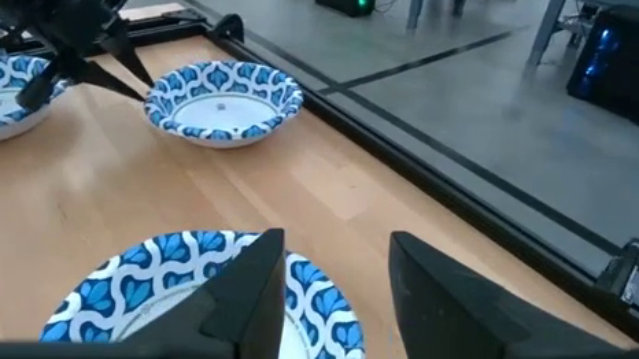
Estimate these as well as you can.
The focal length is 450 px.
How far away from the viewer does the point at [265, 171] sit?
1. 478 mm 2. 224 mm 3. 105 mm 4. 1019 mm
1
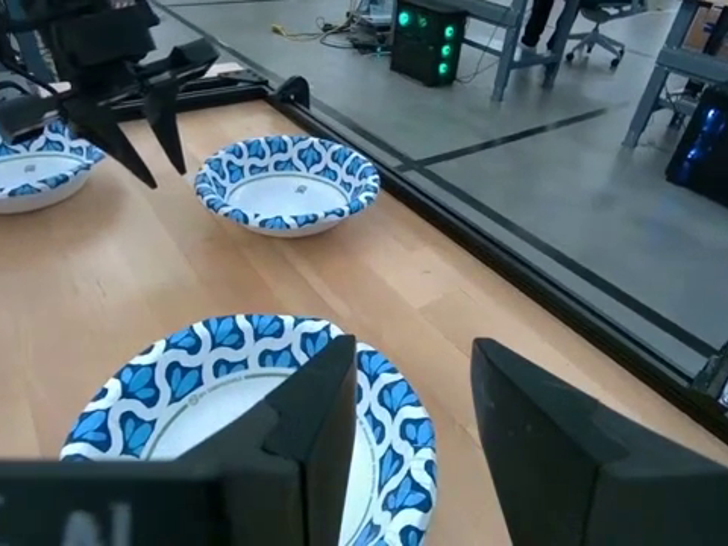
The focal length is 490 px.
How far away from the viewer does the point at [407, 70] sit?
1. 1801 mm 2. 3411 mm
2
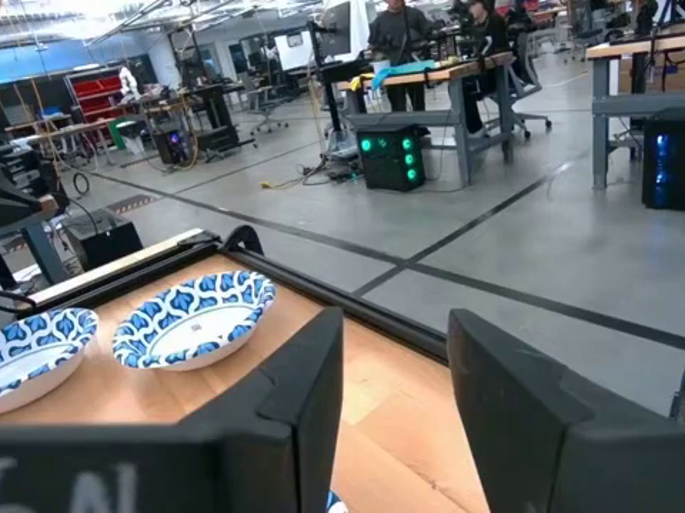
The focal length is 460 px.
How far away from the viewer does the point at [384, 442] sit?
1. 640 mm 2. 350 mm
2
